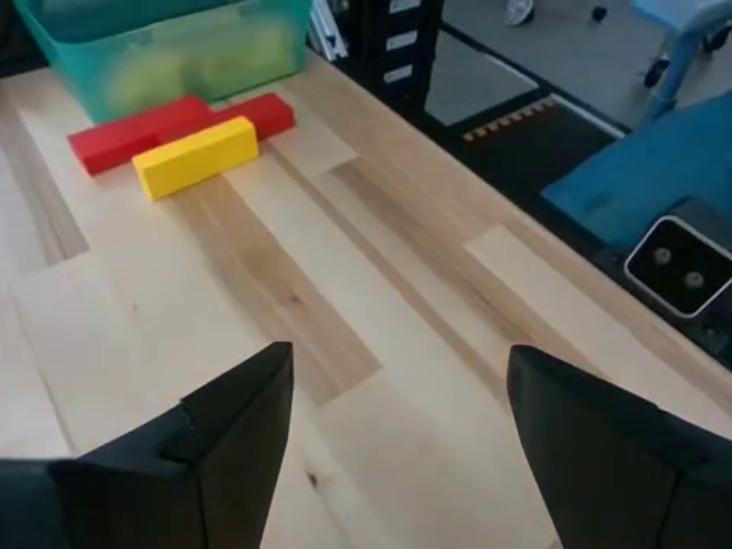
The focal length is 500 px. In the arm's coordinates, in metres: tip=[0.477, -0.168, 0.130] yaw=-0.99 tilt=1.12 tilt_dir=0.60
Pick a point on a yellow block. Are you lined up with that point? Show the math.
Yellow block: at (192, 159)
Spot straight below the gripper: (393, 531)
Offset right in the picture ≈ -0.113 m
Offset up in the picture ≈ 0.199 m
Picture right, in the arm's axes = (cos(yaw), sin(yaw)) = (cos(-0.99), sin(-0.99)) = (0.549, -0.836)
Picture up, in the arm's axes = (-sin(yaw), cos(yaw)) = (0.836, 0.549)
Move = offset right · picture right + offset up · picture up = -0.113 · (0.549, -0.836) + 0.199 · (0.836, 0.549) = (0.104, 0.204) m
Goal = tip + move = (0.477, -0.168) + (0.104, 0.204) = (0.581, 0.036) m
Distance to move = √(0.104² + 0.204²) = 0.229 m
Lined up (within 0.02 m)? 0.229 ≥ 0.02, so no
